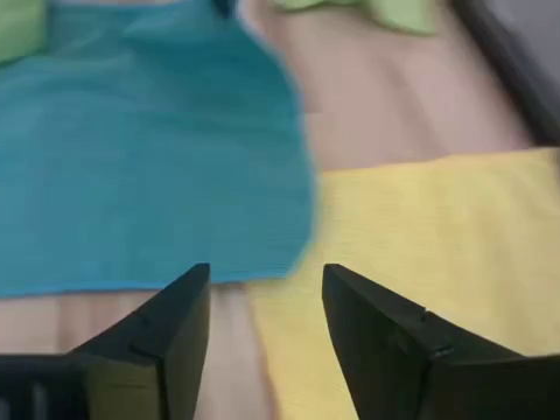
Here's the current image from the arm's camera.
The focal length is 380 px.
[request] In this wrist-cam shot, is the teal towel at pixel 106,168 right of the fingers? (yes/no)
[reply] No
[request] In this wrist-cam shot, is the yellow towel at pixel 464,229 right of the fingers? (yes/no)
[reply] Yes
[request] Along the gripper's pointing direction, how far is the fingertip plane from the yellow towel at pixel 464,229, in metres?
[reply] 0.167 m
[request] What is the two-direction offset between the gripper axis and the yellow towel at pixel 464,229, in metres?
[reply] 0.167 m to the right, 0.056 m down
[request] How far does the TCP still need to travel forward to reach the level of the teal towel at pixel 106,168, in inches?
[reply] 7.0 in
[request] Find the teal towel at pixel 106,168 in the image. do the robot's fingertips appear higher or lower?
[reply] Lower
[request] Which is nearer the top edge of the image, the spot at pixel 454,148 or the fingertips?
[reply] The spot at pixel 454,148
